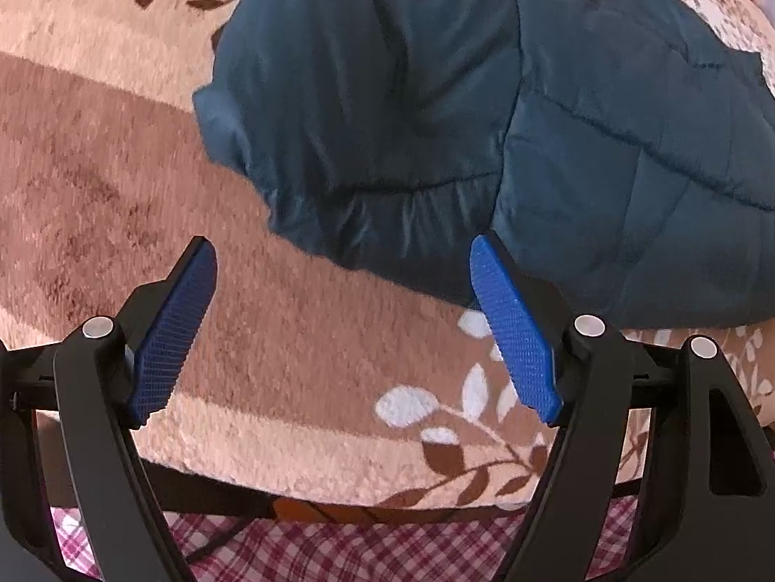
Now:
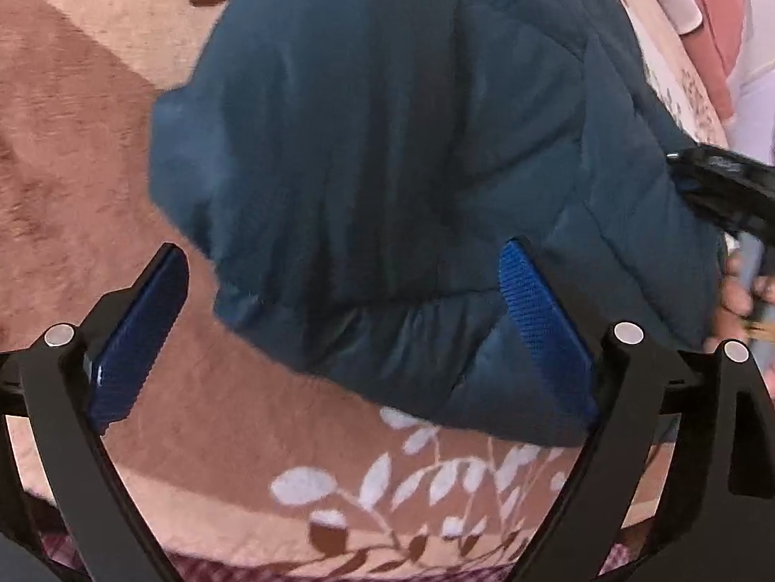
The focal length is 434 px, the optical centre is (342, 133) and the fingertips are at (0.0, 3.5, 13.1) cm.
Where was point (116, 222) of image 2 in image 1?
[204, 216]
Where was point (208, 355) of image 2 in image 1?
[295, 297]
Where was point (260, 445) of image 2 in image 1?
[356, 370]
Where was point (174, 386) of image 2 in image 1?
[272, 330]
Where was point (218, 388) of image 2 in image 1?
[309, 323]
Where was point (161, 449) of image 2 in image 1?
[272, 390]
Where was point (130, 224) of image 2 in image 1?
[214, 214]
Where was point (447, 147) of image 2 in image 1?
[392, 82]
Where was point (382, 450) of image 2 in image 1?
[472, 361]
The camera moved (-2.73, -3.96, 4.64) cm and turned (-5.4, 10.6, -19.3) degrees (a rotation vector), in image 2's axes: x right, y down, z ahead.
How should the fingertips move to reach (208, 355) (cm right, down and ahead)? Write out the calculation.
In image 1: (295, 297)
Lens distortion: too large to triangulate
Depth by eye ≈ 13.7 cm
Right of the camera ≈ -4.9 cm
Down from the camera ≈ 8.1 cm
From the fingertips = (right, down, depth) − fingertips = (-4.9, 8.1, 13.7) − (0.0, 3.5, 13.1) = (-4.9, 4.6, 0.6) cm
Between the fingers? no
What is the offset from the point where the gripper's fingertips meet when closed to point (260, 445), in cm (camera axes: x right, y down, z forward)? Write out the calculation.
In image 1: (356, 370)
Lens distortion: too large to triangulate
Depth by eye ≈ 13.4 cm
Right of the camera ≈ -3.2 cm
Down from the camera ≈ 12.1 cm
From the fingertips = (right, down, depth) − fingertips = (-3.2, 12.1, 13.4) − (0.0, 3.5, 13.1) = (-3.2, 8.6, 0.3) cm
Between the fingers? no
